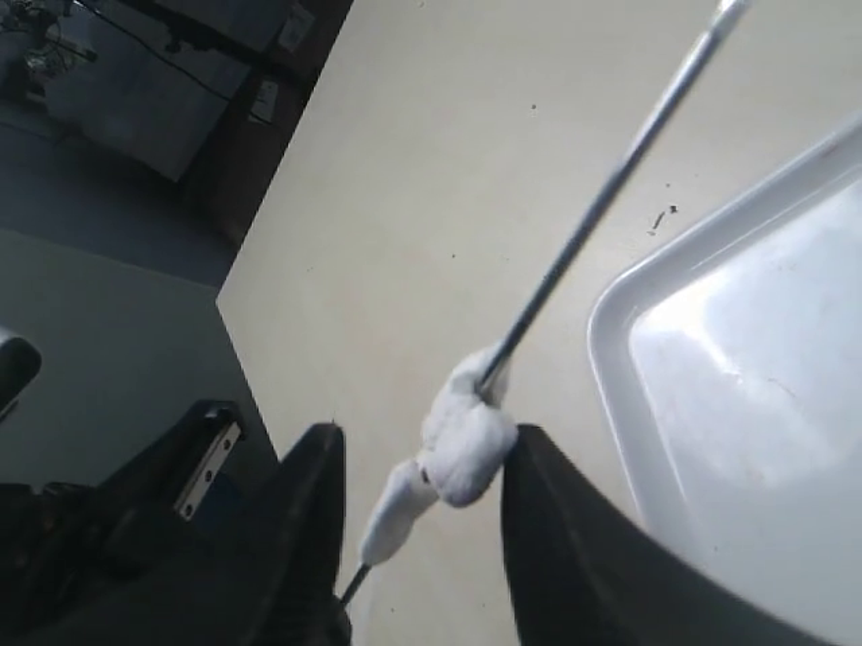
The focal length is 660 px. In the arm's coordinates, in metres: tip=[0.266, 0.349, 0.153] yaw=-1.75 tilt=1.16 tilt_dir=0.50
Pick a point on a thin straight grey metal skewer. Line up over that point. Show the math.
Thin straight grey metal skewer: pixel (729, 20)
Where the gripper would land: (851, 536)
Gap right in the image ≈ 0.001 m
Gap up in the image ≈ 0.218 m
Image right, in the arm's axes = (cos(yaw), sin(yaw)) = (cos(-1.75), sin(-1.75)) = (-0.178, -0.984)
Image up, in the arm's axes = (-sin(yaw), cos(yaw)) = (0.984, -0.178)
Move = gap right · image right + gap up · image up = 0.001 · (-0.178, -0.984) + 0.218 · (0.984, -0.178) = (0.214, -0.040) m
New position = tip + move = (0.266, 0.349) + (0.214, -0.040) = (0.480, 0.309) m
Length of the move = √(0.214² + (-0.040)²) = 0.218 m
Lined up before moving (within 0.02 m)? 0.218 ≥ 0.02, so no
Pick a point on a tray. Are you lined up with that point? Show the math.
Tray: pixel (725, 343)
Where the gripper would land: (851, 536)
Gap right in the image ≈ -0.029 m
Gap up in the image ≈ 0.073 m
Image right, in the arm's axes = (cos(yaw), sin(yaw)) = (cos(-1.75), sin(-1.75)) = (-0.178, -0.984)
Image up, in the arm's axes = (-sin(yaw), cos(yaw)) = (0.984, -0.178)
Move = gap right · image right + gap up · image up = -0.029 · (-0.178, -0.984) + 0.073 · (0.984, -0.178) = (0.077, 0.016) m
New position = tip + move = (0.266, 0.349) + (0.077, 0.016) = (0.343, 0.365) m
Length of the move = √(0.077² + 0.016²) = 0.079 m
Lined up (within 0.02 m)? 0.079 ≥ 0.02, so no
